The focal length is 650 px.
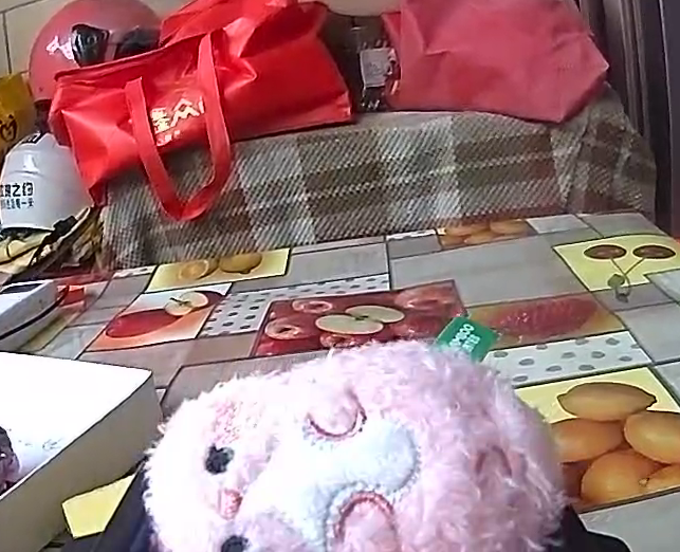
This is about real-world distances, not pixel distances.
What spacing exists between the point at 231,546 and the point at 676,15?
2.723 ft

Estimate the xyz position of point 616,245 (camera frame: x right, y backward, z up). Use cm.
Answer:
(25.6, -57.0, 3.0)

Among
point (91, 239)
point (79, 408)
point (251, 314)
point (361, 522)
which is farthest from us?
point (91, 239)

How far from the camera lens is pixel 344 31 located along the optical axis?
932 millimetres

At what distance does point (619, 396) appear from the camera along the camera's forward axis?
33.5 centimetres

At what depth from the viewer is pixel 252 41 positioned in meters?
0.774

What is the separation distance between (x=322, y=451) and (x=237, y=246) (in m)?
0.777

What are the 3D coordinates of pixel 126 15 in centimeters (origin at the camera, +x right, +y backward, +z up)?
(-33.4, -93.0, 41.1)

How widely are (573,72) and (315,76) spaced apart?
12.74 inches

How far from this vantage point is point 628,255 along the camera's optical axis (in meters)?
0.540

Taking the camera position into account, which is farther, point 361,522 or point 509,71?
point 509,71

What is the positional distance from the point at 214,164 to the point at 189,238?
132 millimetres

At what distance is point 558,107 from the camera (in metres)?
0.713

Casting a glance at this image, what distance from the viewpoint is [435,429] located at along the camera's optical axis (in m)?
0.091

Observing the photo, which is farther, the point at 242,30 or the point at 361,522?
the point at 242,30

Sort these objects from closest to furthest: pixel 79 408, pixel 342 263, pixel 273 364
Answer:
pixel 79 408 < pixel 273 364 < pixel 342 263

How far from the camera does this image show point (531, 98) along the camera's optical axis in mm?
721

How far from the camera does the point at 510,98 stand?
2.405 feet

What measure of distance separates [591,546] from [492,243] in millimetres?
564

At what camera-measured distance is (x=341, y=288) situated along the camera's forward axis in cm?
59.2

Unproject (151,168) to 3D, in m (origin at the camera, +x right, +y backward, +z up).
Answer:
(-0.238, -0.799, 0.137)

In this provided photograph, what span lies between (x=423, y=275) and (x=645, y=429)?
307mm

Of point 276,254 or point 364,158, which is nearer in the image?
point 276,254
